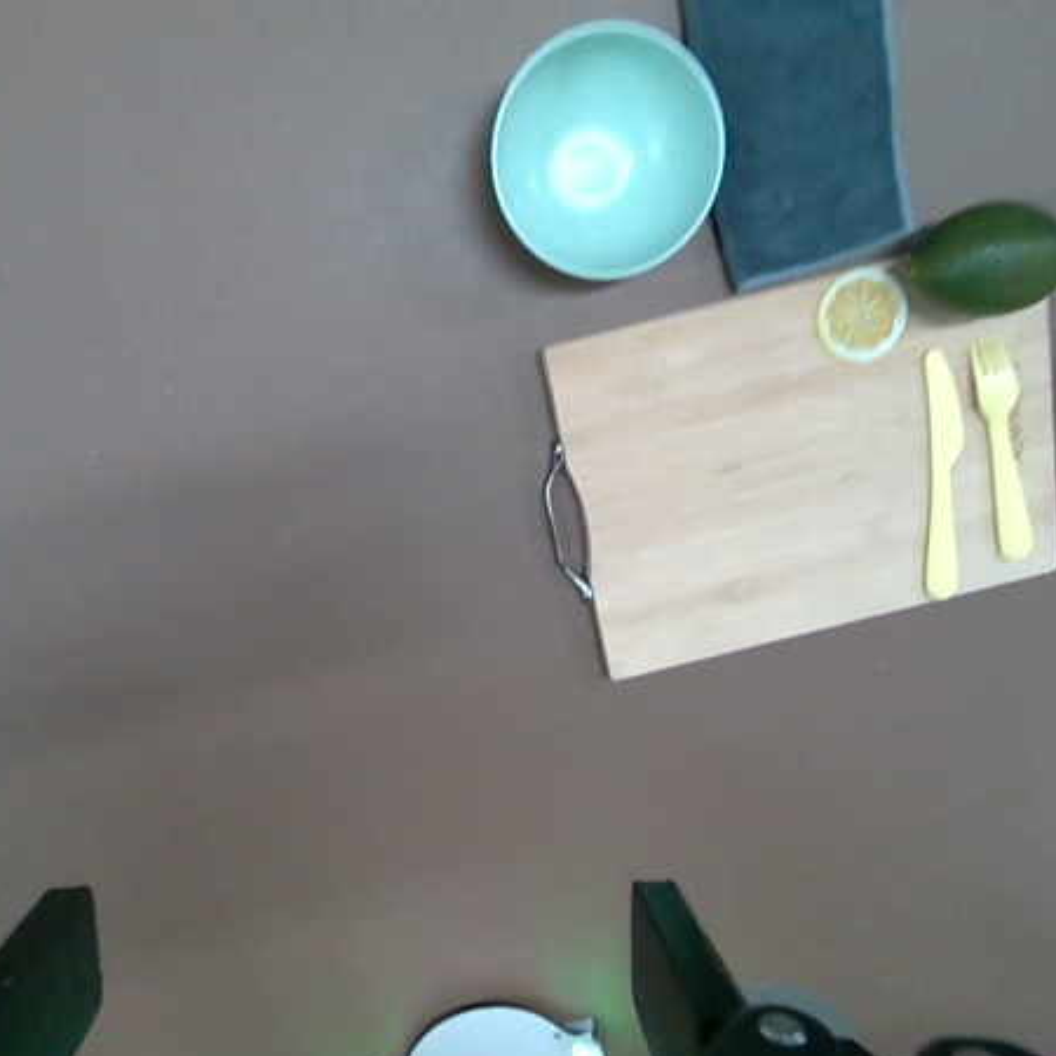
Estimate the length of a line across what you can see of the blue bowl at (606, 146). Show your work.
Physical span ≈ 13.2 cm
Edge pixels: (491, 150), (723, 150)
Span in the image = 723 - 491 = 232 px
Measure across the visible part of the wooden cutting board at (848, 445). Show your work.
Physical span ≈ 32.3 cm
Edge pixels: (583, 511), (1050, 396)
Span in the image = √((1050 - 583)² + (511 - 396)²) = 481 px
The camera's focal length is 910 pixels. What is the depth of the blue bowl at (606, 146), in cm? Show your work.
Distance = focal length · physical span / span in the image = 910 · 13.2 / 232 = 51.8 cm
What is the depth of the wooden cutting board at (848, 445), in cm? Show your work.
Distance = focal length · physical span / span in the image = 910 · 32.3 / 481 = 61.1 cm
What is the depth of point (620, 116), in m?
0.535
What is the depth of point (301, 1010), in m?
0.713
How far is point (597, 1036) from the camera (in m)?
0.735
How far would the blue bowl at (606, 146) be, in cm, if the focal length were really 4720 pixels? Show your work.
Distance = focal length · physical span / span in the image = 4720 · 13.2 / 232 = 268.6 cm
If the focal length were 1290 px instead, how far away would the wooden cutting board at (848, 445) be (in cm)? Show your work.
Distance = focal length · physical span / span in the image = 1290 · 32.3 / 481 = 86.6 cm
